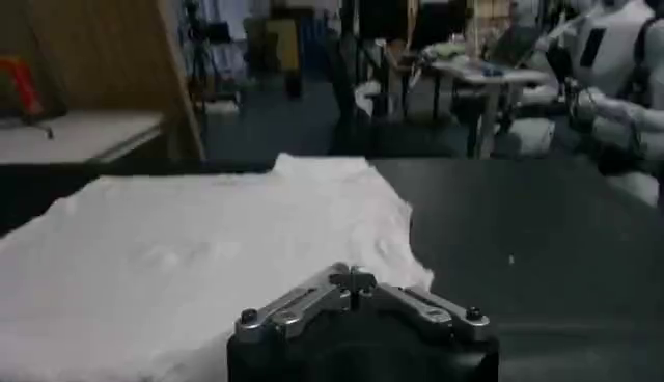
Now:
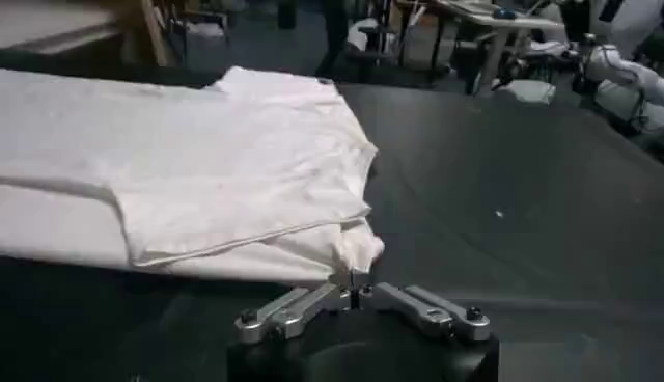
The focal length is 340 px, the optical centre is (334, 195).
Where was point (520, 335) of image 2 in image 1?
[542, 351]
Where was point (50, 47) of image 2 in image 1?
[113, 153]
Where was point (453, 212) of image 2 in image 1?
[478, 262]
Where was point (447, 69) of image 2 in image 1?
[448, 116]
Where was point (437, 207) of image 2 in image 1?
[464, 259]
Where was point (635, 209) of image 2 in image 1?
[625, 244]
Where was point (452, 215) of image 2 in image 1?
[477, 264]
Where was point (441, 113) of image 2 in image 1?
[454, 177]
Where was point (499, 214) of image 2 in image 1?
[511, 260]
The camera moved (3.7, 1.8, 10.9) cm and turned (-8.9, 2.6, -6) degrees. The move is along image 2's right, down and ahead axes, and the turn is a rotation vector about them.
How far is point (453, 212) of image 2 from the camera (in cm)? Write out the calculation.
Match in image 1: (478, 262)
Lens distortion: small
With the camera's turn undone = (478, 262) rotated by (8.9, -2.6, 6) degrees = (453, 221)
Shift in y = 221 − 212 = 9 px, too small to triangulate
Depth ≈ 32.9 cm
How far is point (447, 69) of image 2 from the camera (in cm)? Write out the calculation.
Match in image 1: (448, 116)
Lens distortion: small
With the camera's turn undone = (448, 116) rotated by (8.9, -2.6, 6) degrees = (447, 72)
Shift in y = 72 − 69 = 3 px, too small to triangulate
Depth ≈ 365.9 cm
